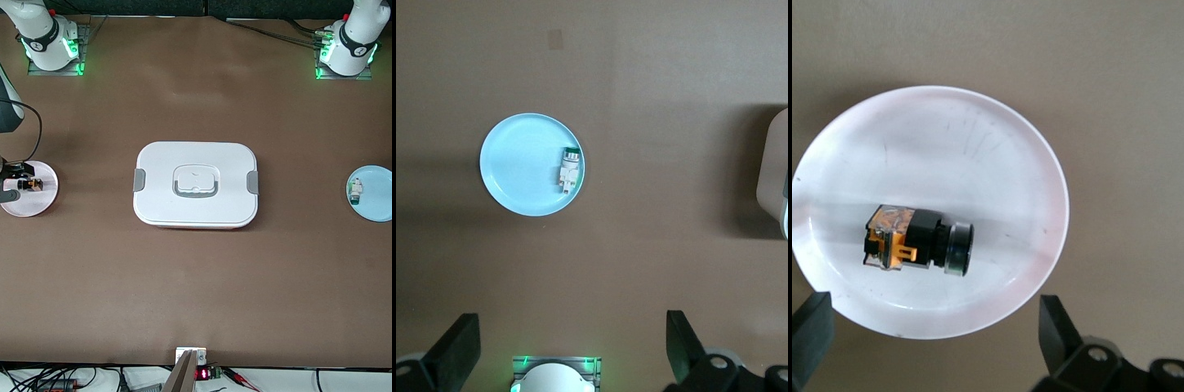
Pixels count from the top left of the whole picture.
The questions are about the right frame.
the switch at (916, 241) distance along gripper axis (meters):
0.06
the switch at (916, 241) side relative to gripper (left/right):
left
